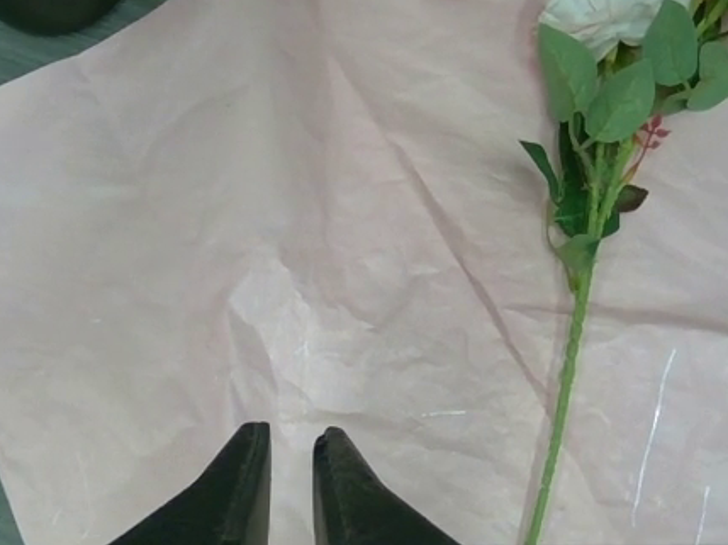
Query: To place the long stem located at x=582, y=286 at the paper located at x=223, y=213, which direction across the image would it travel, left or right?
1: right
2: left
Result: 2
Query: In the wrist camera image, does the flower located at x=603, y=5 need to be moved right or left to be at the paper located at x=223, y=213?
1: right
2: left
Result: 2
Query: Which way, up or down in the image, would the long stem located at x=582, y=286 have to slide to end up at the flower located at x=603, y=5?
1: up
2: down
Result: 1
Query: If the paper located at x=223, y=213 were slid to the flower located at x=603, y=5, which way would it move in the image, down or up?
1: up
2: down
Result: 1
